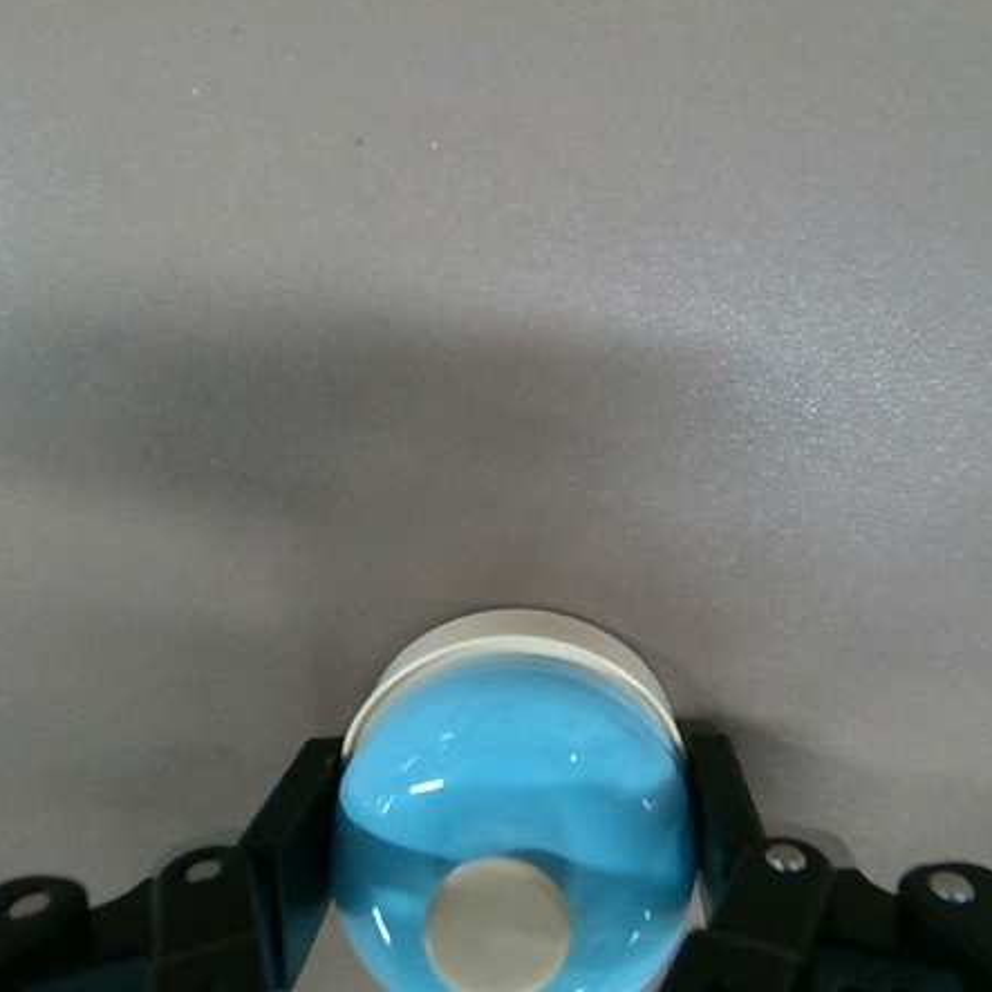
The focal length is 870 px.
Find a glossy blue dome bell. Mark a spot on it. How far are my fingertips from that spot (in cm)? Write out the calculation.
Where the fingertips would meet: at (517, 773), depth ≈ 16.4 cm
Glossy blue dome bell: at (513, 825), depth ≈ 12.1 cm
Forward = object depth - fingertip depth = 12.1 - 16.4 = -4.3 cm
Right of the fingertips ≈ 0.2 cm
Down from the fingertips ≈ -0.9 cm
Straight-line distance = √(forward² + right² + down²) = √((-4.3)² + 0.2² + (-0.9)²) = 4.4 cm
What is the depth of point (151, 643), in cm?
15.3
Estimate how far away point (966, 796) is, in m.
0.15
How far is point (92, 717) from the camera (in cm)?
15.4
